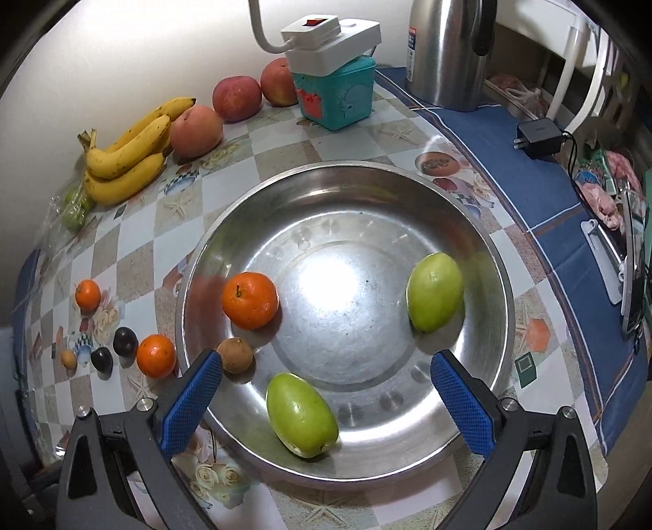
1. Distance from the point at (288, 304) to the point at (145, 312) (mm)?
The distance is about 148 mm.
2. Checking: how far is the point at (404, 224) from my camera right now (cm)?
Depth: 19.7 cm.
